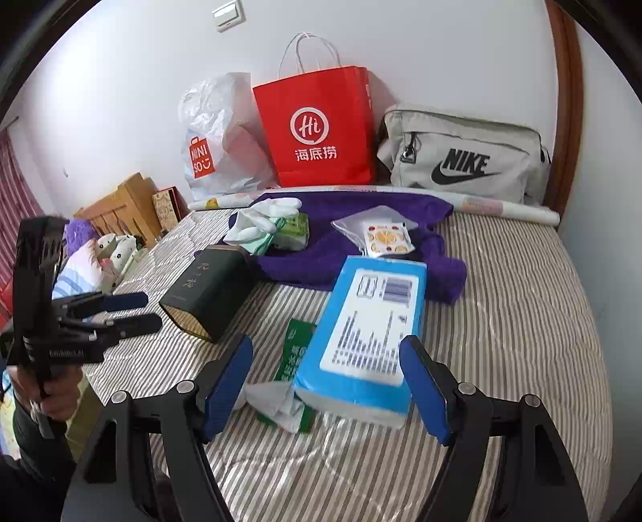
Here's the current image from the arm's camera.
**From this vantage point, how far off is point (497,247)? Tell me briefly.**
Point (497,247) lies at roughly 32.5 centimetres from the camera.

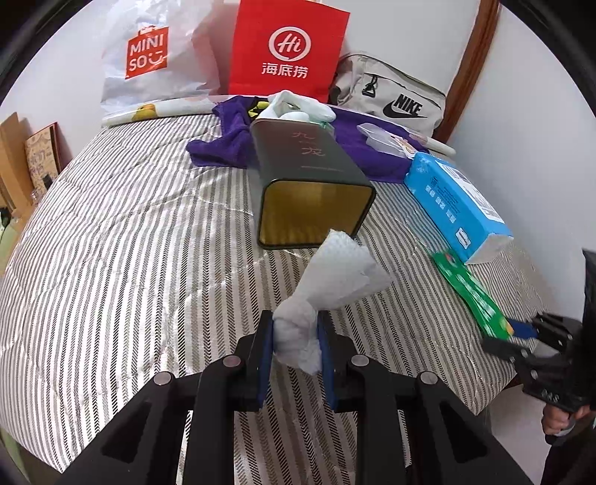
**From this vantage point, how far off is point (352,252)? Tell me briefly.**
Point (352,252) lies at roughly 13.3 centimetres from the camera.

